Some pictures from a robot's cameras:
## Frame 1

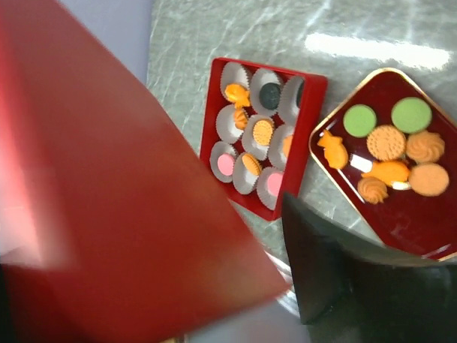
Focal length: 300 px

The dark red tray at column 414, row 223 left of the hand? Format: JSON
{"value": false}
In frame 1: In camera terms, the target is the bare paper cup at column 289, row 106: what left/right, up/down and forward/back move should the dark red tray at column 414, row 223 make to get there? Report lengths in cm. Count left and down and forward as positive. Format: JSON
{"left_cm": 15.1, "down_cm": -17.7, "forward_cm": 9.3}
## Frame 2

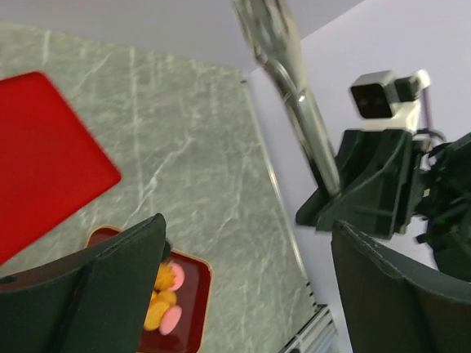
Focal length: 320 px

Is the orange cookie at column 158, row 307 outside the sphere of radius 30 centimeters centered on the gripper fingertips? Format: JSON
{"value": true}
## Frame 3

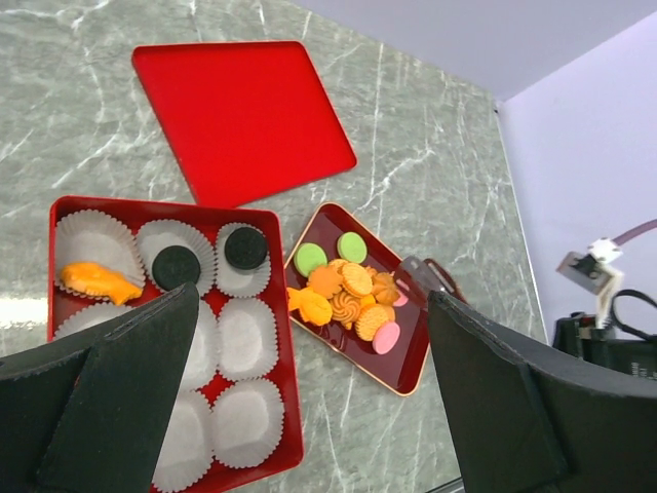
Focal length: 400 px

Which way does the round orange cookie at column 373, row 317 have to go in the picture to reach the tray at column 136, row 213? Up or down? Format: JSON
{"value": "up"}
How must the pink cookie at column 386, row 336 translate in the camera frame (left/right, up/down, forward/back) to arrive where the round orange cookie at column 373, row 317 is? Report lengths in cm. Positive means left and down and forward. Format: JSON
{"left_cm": 1.8, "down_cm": -2.6, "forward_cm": -1.2}
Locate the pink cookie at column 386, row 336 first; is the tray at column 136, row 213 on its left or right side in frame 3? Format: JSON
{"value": "left"}
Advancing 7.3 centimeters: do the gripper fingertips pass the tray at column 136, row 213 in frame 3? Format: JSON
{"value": false}
